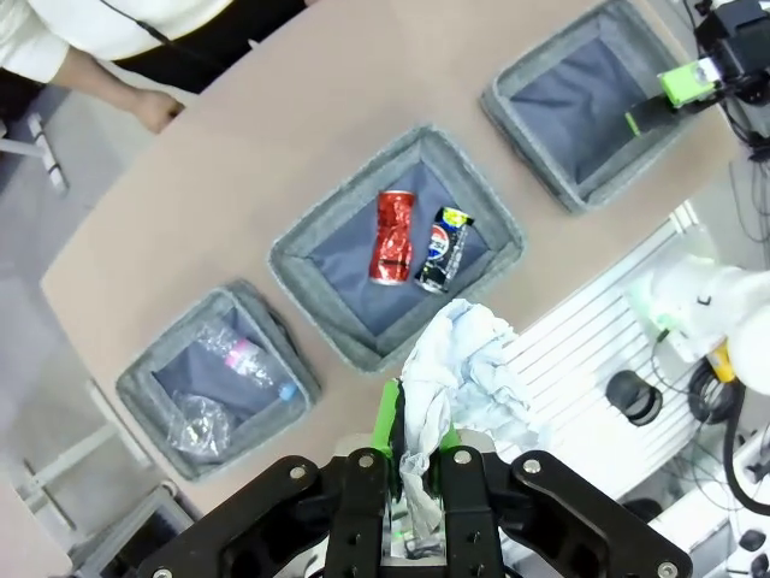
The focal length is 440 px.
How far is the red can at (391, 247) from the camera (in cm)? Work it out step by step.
Real size ≈ 12.5 cm
Opposite edges: (387, 285), (399, 190)
Size in the image = sqrt((399 - 387)^2 + (285 - 190)^2) = 96 px
Depth = focal length * real size / size in the image = 440 * 12.5 / 96 = 57.3 cm
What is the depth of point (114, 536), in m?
1.234
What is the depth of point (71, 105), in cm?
148.9
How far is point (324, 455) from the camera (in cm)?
67.5
